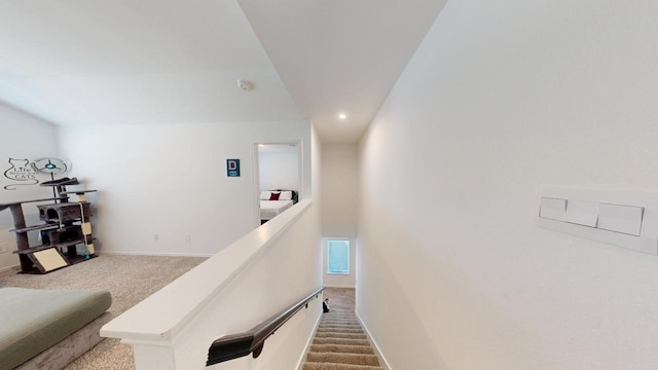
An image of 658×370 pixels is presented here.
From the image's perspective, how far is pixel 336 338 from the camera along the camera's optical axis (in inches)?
113

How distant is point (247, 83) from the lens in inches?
108

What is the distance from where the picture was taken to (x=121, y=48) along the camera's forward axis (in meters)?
2.27

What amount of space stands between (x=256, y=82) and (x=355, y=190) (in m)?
3.08

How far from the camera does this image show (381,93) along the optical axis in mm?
2012

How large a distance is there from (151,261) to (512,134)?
475 cm

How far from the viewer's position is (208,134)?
3562 mm

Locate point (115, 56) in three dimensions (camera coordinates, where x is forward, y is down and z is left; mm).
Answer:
(2381, -1490, 2464)

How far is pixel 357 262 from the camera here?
467 centimetres

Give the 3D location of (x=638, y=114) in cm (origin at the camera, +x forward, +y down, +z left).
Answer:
(36, -12, -55)

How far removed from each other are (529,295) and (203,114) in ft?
13.4

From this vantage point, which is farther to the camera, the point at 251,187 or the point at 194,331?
the point at 251,187

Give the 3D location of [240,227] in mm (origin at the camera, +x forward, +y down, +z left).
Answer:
(3607, 747, 1556)

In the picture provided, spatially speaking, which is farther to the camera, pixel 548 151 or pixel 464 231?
pixel 464 231

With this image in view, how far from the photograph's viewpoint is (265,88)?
9.33ft

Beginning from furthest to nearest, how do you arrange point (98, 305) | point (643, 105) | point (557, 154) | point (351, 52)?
point (98, 305), point (351, 52), point (557, 154), point (643, 105)

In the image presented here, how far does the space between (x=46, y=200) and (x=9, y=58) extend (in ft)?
7.44

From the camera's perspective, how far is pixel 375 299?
8.68ft

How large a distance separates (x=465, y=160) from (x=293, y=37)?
3.90ft

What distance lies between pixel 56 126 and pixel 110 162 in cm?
124

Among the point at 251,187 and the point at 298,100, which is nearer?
the point at 298,100

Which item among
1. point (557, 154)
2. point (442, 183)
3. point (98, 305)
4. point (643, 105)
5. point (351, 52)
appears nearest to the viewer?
point (643, 105)

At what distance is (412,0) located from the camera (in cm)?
96
